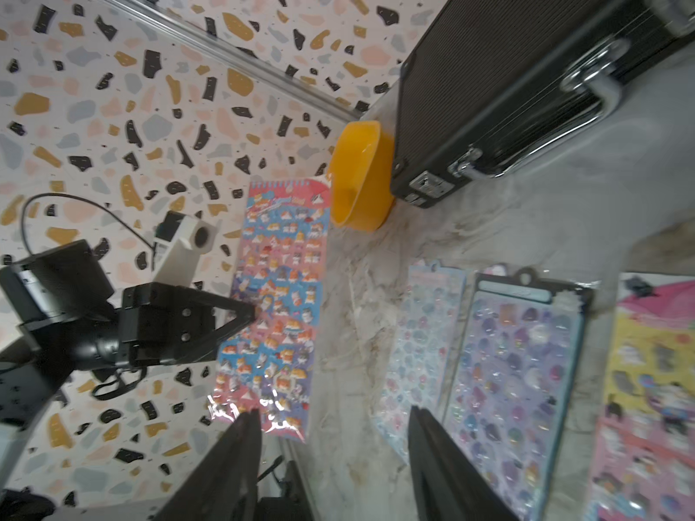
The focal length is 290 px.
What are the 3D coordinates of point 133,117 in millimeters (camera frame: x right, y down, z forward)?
(-485, -303, 637)

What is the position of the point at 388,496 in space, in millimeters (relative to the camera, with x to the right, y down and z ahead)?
(42, 233, 312)

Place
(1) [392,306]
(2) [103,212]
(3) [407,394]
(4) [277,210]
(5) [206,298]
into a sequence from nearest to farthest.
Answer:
1. (5) [206,298]
2. (4) [277,210]
3. (3) [407,394]
4. (1) [392,306]
5. (2) [103,212]

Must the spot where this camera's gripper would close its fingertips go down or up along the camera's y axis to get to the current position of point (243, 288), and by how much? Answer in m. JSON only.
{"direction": "up", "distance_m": 0.025}

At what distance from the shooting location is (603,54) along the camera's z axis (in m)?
0.185

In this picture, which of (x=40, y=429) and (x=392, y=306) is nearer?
(x=392, y=306)

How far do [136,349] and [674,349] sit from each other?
35.1 cm

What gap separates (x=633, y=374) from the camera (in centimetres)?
16.7

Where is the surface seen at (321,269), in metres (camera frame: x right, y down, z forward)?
(-0.024, 0.007, 0.264)

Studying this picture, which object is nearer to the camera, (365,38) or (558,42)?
(558,42)

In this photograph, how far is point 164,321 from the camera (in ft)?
0.829

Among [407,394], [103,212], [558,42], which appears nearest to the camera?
[558,42]

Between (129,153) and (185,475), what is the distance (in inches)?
28.97

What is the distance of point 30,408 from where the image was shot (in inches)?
9.76

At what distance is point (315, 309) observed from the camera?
25.7 centimetres

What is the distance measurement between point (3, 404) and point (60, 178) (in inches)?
21.86

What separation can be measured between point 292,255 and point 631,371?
9.49 inches

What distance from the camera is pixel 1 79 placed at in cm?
55.5

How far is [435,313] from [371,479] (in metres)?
0.200

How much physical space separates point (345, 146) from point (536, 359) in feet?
1.713

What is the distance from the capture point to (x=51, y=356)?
261 millimetres

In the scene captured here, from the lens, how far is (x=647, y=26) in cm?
17.0

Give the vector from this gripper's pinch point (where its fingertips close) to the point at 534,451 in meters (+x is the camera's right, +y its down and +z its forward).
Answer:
(0.127, 0.067, 0.104)

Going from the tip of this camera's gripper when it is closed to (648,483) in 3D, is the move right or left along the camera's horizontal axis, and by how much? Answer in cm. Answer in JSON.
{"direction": "right", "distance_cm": 15.2}

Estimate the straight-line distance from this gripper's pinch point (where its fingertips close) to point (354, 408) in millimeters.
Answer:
355

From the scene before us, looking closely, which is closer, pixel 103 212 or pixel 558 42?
pixel 558 42

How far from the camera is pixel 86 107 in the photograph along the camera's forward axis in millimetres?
606
